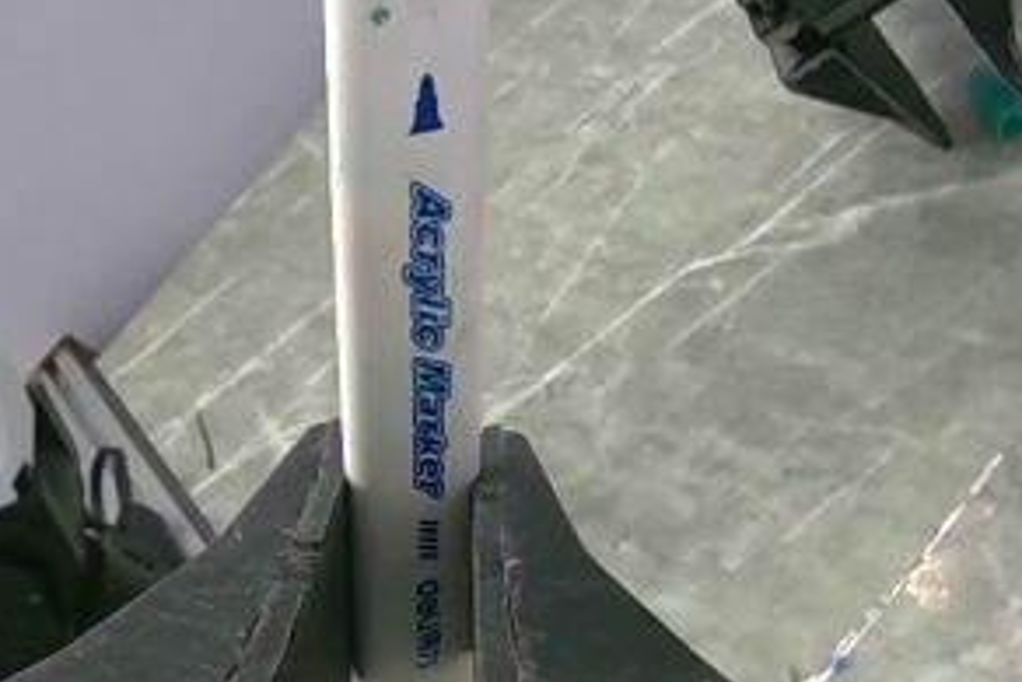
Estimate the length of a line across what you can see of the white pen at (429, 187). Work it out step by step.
Physical size ≈ 1.2 cm
Opposite edges: (334, 187), (484, 187)
Size in pixels = 484 - 334 = 150 px
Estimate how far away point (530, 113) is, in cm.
68.2
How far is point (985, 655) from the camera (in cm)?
38.3
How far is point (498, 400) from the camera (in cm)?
57.0
